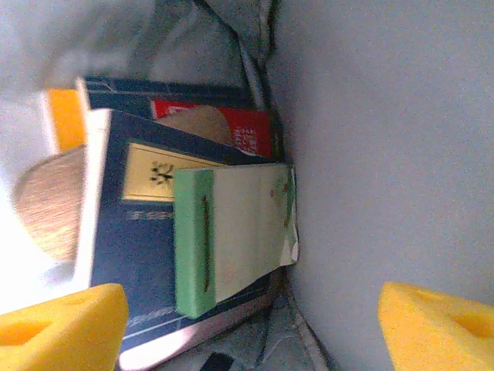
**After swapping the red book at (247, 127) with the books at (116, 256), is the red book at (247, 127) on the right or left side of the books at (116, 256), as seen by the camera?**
left

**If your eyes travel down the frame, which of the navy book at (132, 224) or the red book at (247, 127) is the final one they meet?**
the navy book

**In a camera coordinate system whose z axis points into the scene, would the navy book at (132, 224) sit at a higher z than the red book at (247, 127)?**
no

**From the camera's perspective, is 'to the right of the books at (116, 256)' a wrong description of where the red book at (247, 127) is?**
no

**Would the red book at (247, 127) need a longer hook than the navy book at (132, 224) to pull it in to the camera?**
yes

